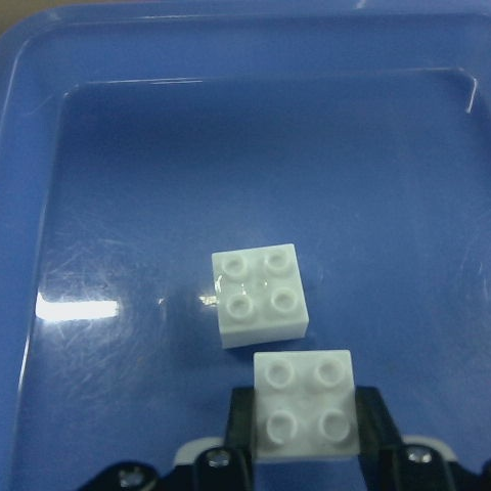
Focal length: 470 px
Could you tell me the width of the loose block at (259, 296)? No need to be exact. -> 31 millimeters
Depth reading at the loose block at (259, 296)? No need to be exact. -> 171 millimeters
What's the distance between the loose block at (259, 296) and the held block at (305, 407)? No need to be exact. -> 43 millimeters
